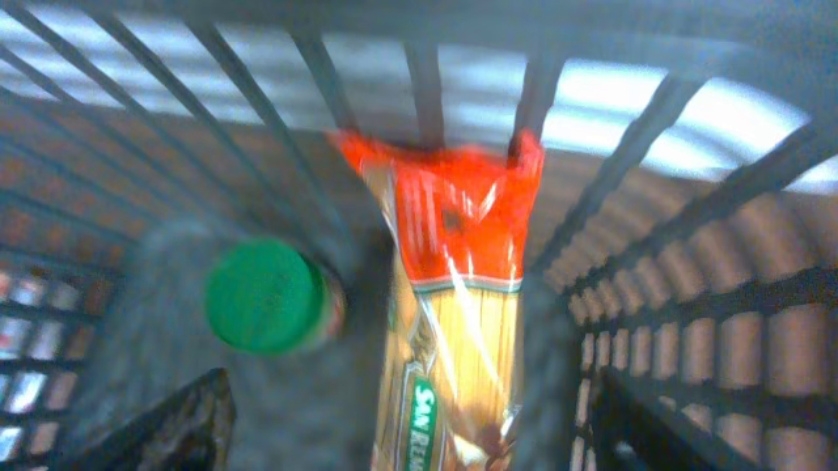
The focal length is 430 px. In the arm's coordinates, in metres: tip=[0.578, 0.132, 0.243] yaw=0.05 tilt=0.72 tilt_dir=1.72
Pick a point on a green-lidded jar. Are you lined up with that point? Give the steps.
Green-lidded jar: pixel (275, 295)
Going straight down, the gripper lands at: (435, 376)
Offset right in the image ≈ -0.092 m
Offset up in the image ≈ 0.042 m
Image right, in the arm's axes = (cos(yaw), sin(yaw)) = (cos(0.05), sin(0.05)) = (0.999, 0.050)
Image up, in the arm's axes = (-sin(yaw), cos(yaw)) = (-0.050, 0.999)
Move = offset right · image right + offset up · image up = -0.092 · (0.999, 0.050) + 0.042 · (-0.050, 0.999) = (-0.094, 0.037) m
Goal = tip + move = (0.578, 0.132) + (-0.094, 0.037) = (0.484, 0.169) m
Length of the move = √((-0.094)² + 0.037²) = 0.101 m
Lined up (within 0.02 m)? 0.101 ≥ 0.02, so no
